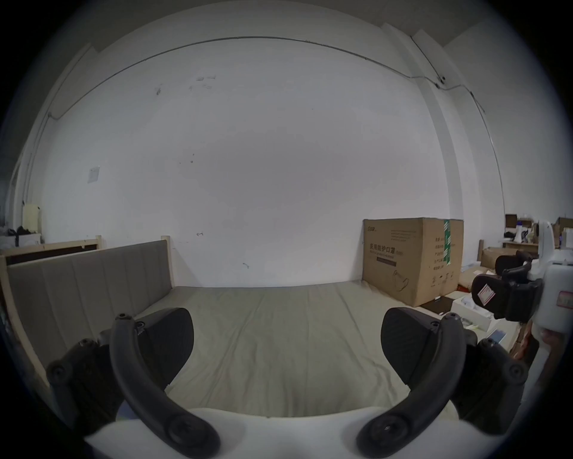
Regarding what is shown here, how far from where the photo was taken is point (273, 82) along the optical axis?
115.4cm

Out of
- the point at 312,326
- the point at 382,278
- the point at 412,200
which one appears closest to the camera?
the point at 312,326

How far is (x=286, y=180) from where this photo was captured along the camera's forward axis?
3.902 feet

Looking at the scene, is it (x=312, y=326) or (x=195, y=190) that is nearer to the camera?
(x=312, y=326)

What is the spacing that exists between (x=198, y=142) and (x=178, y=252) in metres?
0.862

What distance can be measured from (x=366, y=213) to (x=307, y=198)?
0.515 m

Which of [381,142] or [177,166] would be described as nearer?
[177,166]

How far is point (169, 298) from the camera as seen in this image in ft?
2.796

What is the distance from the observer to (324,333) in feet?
1.965

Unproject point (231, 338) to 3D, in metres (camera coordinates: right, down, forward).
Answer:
(-0.218, 0.425, 0.561)

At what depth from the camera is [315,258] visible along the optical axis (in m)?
1.233

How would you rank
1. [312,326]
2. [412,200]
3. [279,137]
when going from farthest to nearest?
[412,200], [279,137], [312,326]

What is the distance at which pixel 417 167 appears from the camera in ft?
4.399

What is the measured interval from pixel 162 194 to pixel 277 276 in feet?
3.550

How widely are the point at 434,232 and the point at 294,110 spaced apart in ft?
4.403

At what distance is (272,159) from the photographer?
1.173m

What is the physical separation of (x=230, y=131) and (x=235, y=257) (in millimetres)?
960

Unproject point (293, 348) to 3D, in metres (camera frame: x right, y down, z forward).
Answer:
(0.025, 0.423, 0.516)

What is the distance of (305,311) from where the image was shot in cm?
80.3

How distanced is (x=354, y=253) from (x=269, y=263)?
669 mm

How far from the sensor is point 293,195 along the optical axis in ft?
3.935

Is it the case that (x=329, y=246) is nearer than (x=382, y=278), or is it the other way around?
(x=382, y=278)

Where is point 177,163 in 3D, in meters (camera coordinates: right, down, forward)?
(-0.848, -0.518, 1.078)
